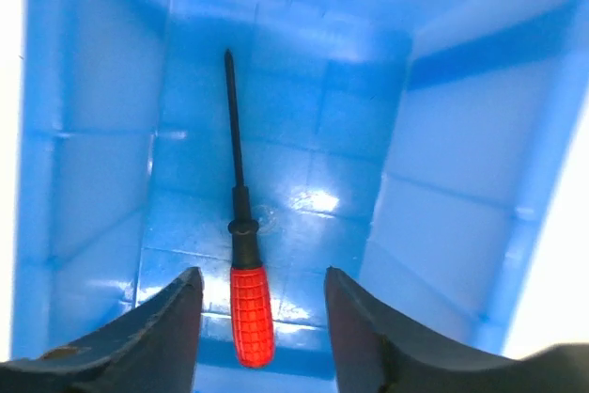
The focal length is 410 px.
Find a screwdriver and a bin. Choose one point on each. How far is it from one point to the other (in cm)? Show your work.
Screwdriver: at (250, 300), depth ≈ 22.0 cm
Bin: at (410, 98), depth ≈ 20.5 cm
Offset across the image ≈ 13.3 cm
Depth offset = 22.0 - 20.5 = 1.5 cm
Distance = √(offset across the image² + depth offset²) = √(13.3² + 1.5²) = 13.4 cm
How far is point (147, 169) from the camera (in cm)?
21.0
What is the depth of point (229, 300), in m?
0.24
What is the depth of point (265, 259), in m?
0.23
